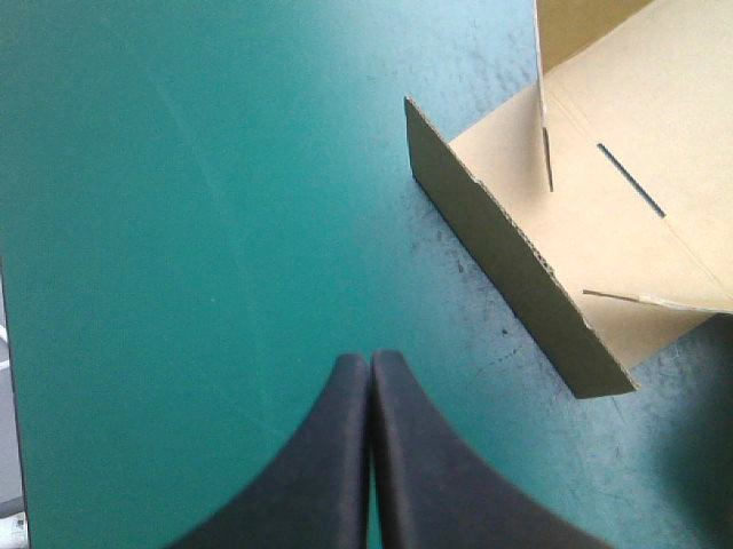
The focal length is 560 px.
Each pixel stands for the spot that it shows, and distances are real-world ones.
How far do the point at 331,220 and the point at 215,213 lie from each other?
0.304ft

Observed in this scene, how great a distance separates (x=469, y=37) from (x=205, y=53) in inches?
8.34

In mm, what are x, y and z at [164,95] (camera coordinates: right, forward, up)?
(-161, 465, 124)

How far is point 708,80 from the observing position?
1.166 ft

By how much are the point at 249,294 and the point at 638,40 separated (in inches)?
12.35

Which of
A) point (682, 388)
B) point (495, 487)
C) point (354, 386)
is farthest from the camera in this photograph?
point (682, 388)

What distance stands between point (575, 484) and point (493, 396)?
64mm

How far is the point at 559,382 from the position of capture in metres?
0.341

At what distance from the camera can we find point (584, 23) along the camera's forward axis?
1.181 feet

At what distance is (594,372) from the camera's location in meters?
0.276

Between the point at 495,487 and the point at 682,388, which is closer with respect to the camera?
the point at 495,487

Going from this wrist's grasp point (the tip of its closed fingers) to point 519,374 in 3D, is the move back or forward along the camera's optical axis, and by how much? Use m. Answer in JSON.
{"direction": "forward", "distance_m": 0.227}

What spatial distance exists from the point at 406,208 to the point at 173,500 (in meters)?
0.254

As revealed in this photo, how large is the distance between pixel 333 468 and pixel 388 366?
0.035m

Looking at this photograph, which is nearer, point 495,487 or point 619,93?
point 495,487

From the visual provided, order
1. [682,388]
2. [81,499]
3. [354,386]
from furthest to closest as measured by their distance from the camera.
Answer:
1. [81,499]
2. [682,388]
3. [354,386]

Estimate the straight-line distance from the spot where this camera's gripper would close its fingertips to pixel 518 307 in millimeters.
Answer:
236

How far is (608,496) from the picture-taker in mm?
320

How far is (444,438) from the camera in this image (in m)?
0.083

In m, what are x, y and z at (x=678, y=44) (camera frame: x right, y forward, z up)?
(0.202, 0.366, 0.130)

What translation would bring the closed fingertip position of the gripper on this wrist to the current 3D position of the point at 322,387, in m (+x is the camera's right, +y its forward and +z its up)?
(-0.028, 0.258, -0.063)

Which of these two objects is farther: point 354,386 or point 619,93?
point 619,93

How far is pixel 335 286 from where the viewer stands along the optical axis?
1.283 feet

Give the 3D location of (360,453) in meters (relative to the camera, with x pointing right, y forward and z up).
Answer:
(0.000, 0.084, -0.031)

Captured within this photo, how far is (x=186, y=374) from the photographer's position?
15.97 inches

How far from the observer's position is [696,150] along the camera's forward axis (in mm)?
348

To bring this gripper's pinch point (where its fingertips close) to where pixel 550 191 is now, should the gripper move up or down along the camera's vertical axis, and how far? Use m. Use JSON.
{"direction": "up", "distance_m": 0.067}
